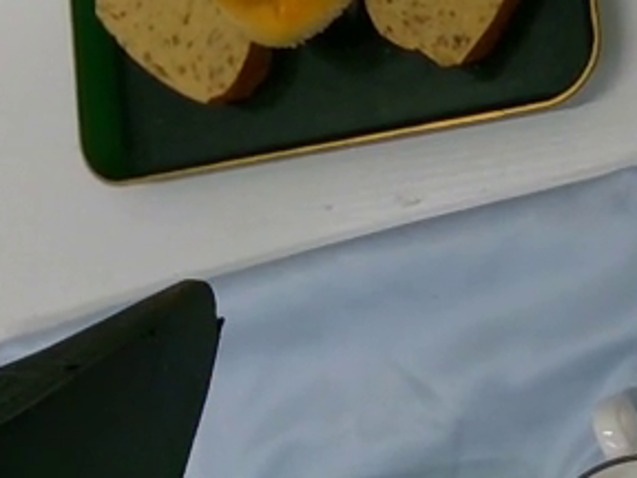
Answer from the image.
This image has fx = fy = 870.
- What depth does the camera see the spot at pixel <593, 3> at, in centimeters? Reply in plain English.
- It's 37.2 centimeters away.
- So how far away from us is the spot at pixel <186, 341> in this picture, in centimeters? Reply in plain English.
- Around 14.3 centimeters.
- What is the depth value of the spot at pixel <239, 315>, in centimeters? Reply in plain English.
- 49.3 centimeters from the camera.
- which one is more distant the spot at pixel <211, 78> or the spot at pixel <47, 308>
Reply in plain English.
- The spot at pixel <47, 308> is more distant.
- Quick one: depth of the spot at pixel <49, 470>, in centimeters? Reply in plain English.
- About 10.3 centimeters.
